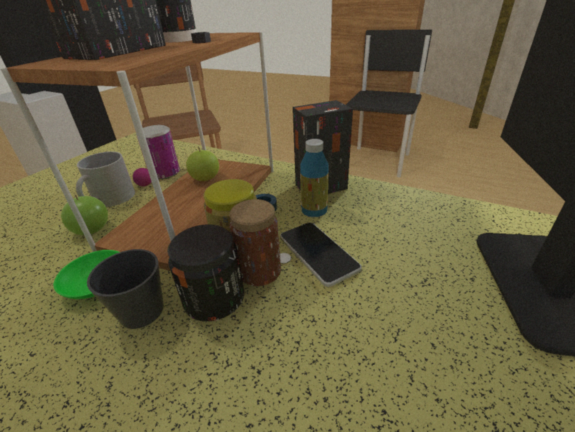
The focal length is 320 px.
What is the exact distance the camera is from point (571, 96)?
44.7cm

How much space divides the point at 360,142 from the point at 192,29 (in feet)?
7.301

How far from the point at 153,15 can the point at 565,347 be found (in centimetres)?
68.7

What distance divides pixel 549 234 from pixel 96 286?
1.953 ft

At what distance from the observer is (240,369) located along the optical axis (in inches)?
14.76

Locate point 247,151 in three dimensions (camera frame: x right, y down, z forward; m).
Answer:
(-0.335, -0.541, 2.731)

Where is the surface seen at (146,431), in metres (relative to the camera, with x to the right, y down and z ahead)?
(-0.141, 0.216, 0.326)

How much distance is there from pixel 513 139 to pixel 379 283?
0.383 meters

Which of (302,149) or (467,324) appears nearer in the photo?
(467,324)

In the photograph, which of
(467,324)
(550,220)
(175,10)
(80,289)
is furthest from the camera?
(550,220)

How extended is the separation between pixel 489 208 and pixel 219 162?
59.7 cm

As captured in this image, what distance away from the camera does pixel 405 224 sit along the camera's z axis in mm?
589

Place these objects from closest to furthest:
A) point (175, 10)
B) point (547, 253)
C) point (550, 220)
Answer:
point (547, 253) → point (175, 10) → point (550, 220)

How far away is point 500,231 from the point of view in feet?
1.835

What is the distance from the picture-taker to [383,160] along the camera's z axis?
2.476 m

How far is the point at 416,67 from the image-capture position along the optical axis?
2.189 m

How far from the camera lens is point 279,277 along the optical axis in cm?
49.3

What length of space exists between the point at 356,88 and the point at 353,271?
90.16 inches

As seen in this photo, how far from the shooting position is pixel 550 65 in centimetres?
49.6

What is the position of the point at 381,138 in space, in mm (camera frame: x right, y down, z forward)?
(746, -614, 2583)

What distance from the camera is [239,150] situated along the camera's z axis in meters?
2.751

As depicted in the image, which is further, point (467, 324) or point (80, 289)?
point (80, 289)
